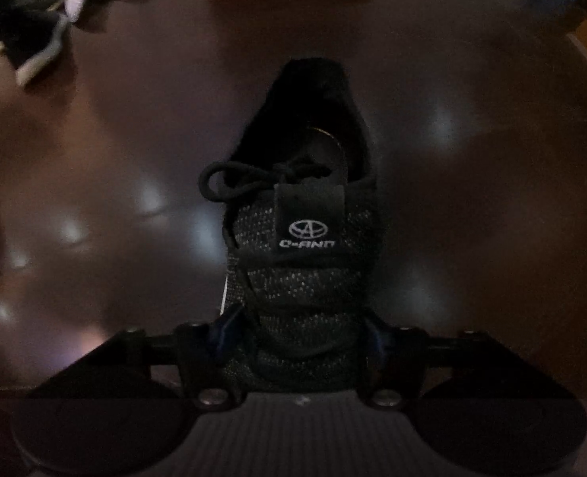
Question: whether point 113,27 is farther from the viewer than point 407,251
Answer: Yes.

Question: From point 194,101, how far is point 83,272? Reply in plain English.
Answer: About 317 mm apart.

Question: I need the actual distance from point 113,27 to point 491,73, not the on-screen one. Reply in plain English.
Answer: Roughly 822 mm.

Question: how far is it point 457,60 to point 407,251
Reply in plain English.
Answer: I get 405 mm.

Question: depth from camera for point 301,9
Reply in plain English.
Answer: It's about 450 mm away.

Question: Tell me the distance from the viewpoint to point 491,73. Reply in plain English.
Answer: Maybe 434 mm.

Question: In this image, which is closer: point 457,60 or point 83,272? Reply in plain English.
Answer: Point 83,272 is the nearer one.

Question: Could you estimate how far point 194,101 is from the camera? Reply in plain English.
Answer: Looks like 416 mm.

